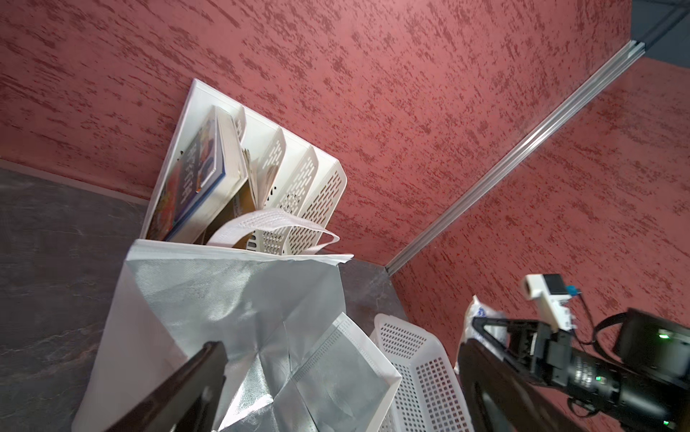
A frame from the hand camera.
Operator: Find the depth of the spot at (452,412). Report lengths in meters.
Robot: 0.597
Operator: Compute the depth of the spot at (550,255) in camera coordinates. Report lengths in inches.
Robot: 26.3
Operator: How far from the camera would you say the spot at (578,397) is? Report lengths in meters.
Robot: 0.293
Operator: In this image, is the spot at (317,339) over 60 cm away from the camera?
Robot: no
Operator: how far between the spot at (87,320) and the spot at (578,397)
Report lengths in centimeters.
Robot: 64.5
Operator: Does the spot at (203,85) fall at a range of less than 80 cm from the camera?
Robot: yes
